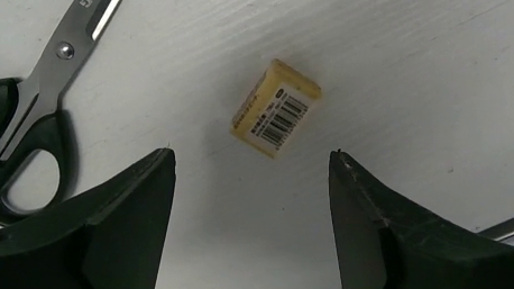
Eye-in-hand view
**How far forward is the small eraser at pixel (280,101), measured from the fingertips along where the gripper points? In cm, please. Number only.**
2.5

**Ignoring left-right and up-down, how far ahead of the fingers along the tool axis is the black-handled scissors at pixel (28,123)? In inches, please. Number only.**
1.1

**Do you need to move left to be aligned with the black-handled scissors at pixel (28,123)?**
yes

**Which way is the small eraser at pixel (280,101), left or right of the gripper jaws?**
right

